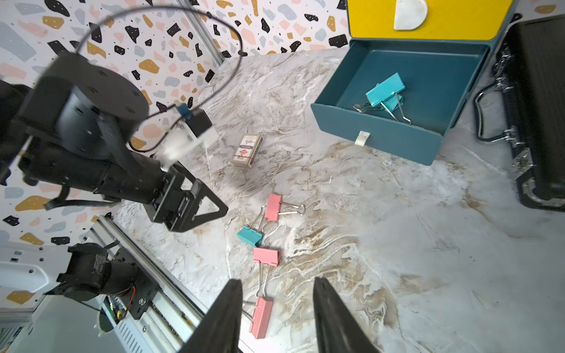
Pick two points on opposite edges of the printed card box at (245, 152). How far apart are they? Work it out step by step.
Actual span: about 8.9 cm
Edges: (240, 166), (253, 134)
Span in pixels = sqrt((253 - 240)^2 + (166 - 134)^2) = 35 px
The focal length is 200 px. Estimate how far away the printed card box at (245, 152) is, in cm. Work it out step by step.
Depth = focal length * actual span / span in pixels = 200 * 8.9 / 35 = 50.9 cm
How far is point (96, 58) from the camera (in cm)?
57.7
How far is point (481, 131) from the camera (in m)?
0.33
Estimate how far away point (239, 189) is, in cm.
47.7
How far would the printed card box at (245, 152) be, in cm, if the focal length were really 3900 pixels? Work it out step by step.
Depth = focal length * actual span / span in pixels = 3900 * 8.9 / 35 = 991.7 cm
